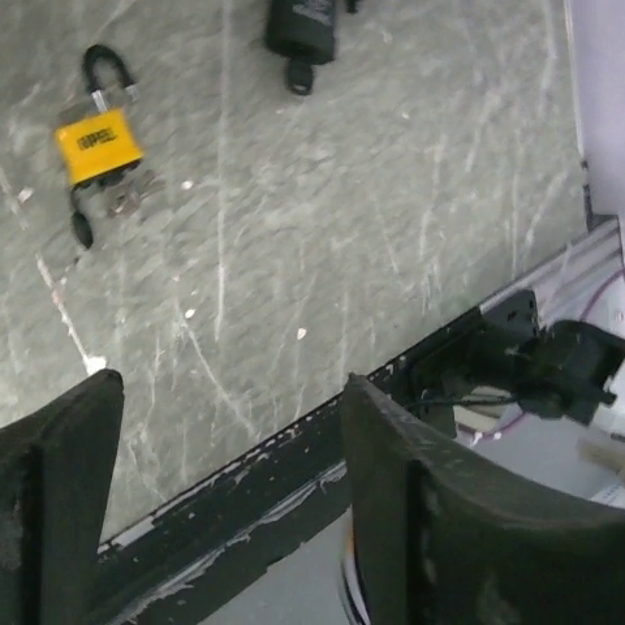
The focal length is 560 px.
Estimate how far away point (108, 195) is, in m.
0.383
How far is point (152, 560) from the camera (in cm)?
44.8
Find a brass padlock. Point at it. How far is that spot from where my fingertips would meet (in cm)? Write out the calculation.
Where the fingertips would meet: at (232, 382), depth ≈ 14.9 cm
Brass padlock: at (97, 143), depth ≈ 34.8 cm
Ahead = object depth - fingertip depth = 34.8 - 14.9 = 19.9 cm
Right of the fingertips ≈ -9.2 cm
Down from the fingertips ≈ -12.4 cm
Straight-line distance = √(ahead² + right² + down²) = √(19.9² + (-9.2)² + (-12.4)²) = 25.2 cm
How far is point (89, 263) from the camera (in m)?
0.385
